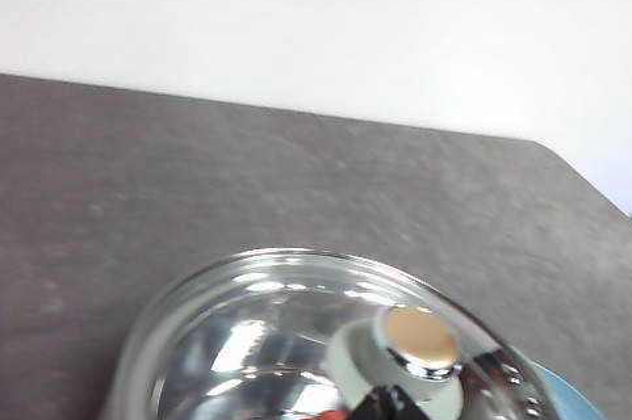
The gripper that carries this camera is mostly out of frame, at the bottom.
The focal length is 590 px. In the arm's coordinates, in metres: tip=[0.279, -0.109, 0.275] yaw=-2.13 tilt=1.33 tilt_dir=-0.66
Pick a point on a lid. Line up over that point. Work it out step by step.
Lid: at (267, 340)
Where the gripper would land: below the picture
Offset right in the picture ≈ -0.016 m
Offset up in the picture ≈ 0.189 m
Picture right, in the arm's axes = (cos(yaw), sin(yaw)) = (cos(-2.13), sin(-2.13)) = (-0.531, -0.848)
Picture up, in the arm's axes = (-sin(yaw), cos(yaw)) = (0.848, -0.531)
Move = offset right * picture right + offset up * picture up = -0.016 * (-0.531, -0.848) + 0.189 * (0.848, -0.531) = (0.169, -0.087) m
Goal = tip + move = (0.279, -0.109) + (0.169, -0.087) = (0.448, -0.196) m
Length of the move = sqrt(0.169^2 + (-0.087)^2) = 0.190 m
Lined up before moving (within 0.02 m)? 0.190 >= 0.02, so no
